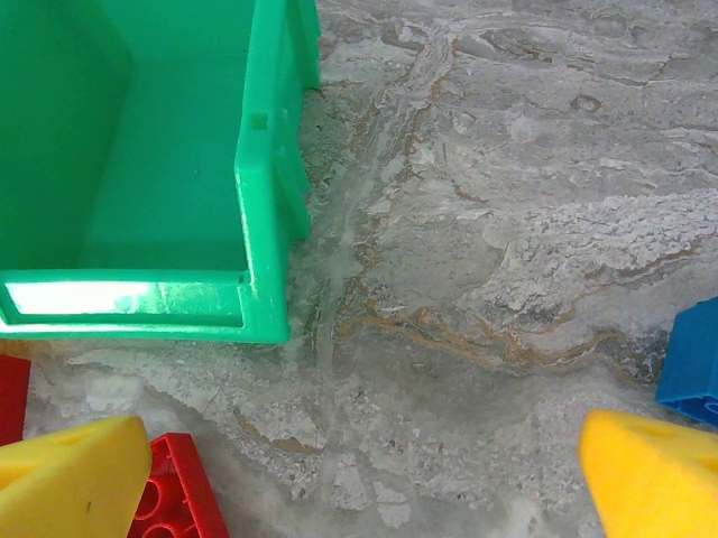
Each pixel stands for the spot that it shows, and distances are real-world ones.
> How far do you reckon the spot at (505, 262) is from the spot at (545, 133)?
Roughly 7.3 cm.
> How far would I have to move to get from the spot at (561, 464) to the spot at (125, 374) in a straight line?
They're about 18.1 cm apart.
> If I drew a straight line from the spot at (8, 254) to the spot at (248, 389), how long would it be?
Around 10.6 cm, point to point.
